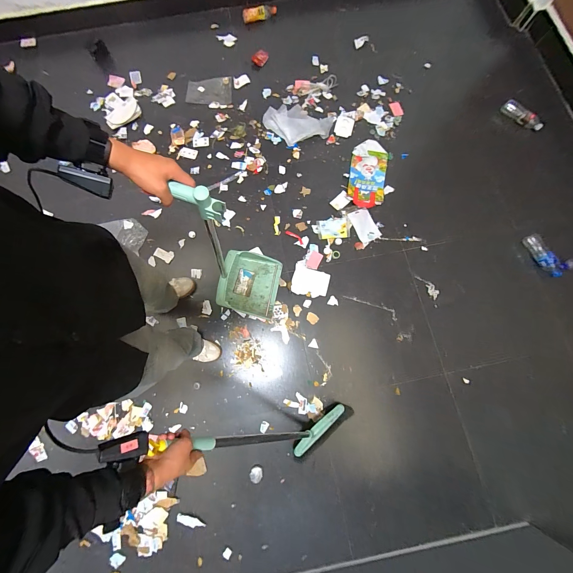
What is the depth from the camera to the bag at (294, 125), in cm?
154.0
